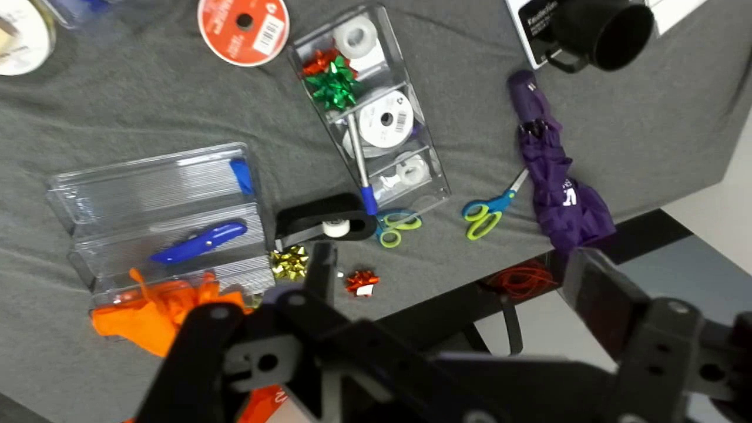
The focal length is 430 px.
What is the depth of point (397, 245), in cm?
82.1
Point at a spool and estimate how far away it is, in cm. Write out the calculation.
Position in the image: (244, 27)
Endpoints: (201, 33), (288, 33)
Size in the image = 288 − 201 = 87 px
Actual size ≈ 9.8 cm
Distance = focal length × actual size / size in the image = 430 × 9.8 / 87 = 48.4 cm
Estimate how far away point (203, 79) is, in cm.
53.9
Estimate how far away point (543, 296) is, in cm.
221.5
